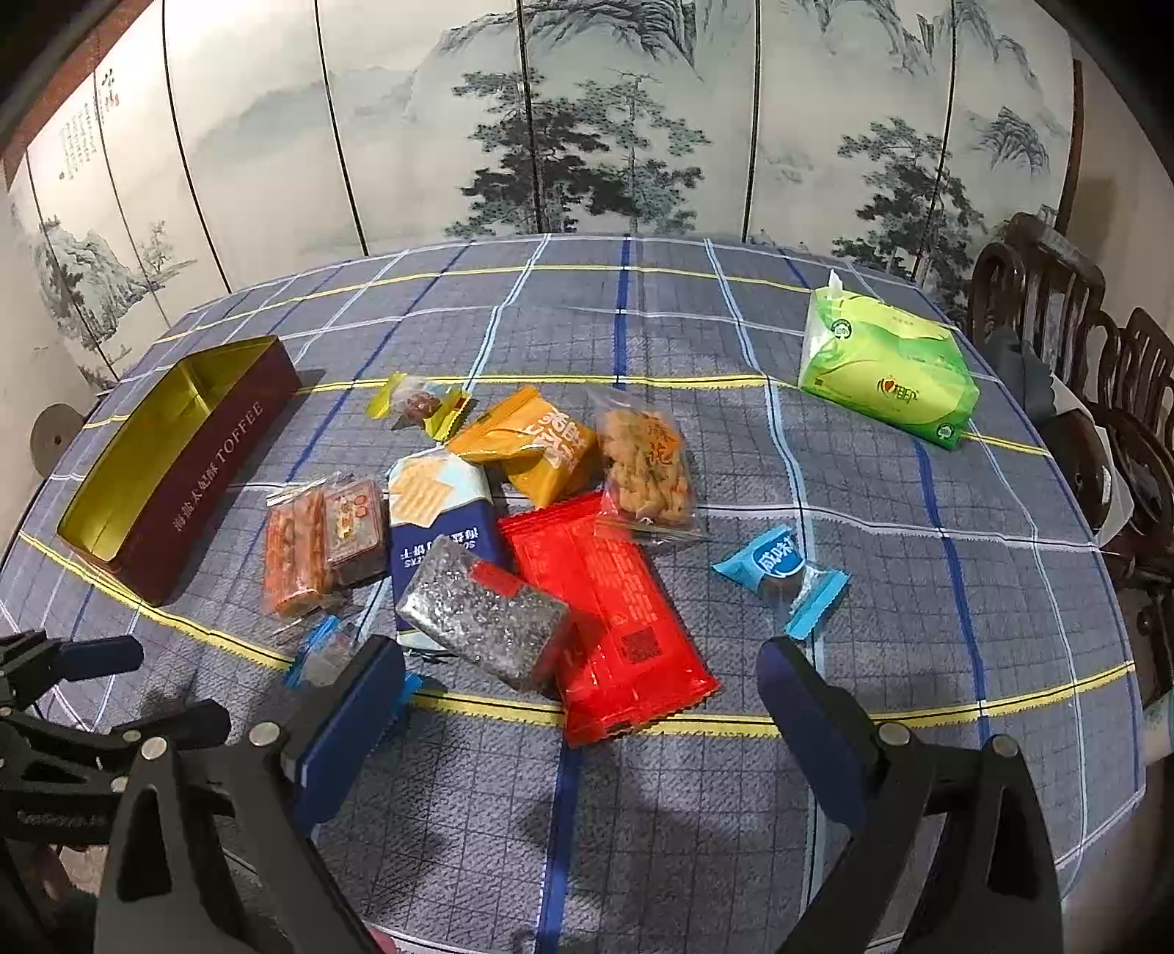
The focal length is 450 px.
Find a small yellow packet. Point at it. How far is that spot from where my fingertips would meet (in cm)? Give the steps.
Where the fingertips would meet: at (582, 631), depth: about 12.9 cm
Small yellow packet: at (540, 445), depth: about 21.5 cm
Forward = object depth - fingertip depth = 21.5 - 12.9 = 8.6 cm
Right of the fingertips: about -1.9 cm
Down from the fingertips: about -6.6 cm
Total distance = sqrt(forward^2 + right^2 + down^2) = sqrt(8.6^2 + (-1.9)^2 + (-6.6)^2) = 11.0 cm
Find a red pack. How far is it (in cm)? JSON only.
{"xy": [629, 667], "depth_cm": 16.6}
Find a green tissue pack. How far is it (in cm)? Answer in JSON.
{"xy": [894, 365], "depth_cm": 23.5}
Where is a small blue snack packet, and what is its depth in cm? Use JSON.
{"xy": [772, 568], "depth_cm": 17.8}
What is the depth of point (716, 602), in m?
0.193
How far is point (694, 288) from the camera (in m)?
0.396
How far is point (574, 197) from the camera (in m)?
0.835
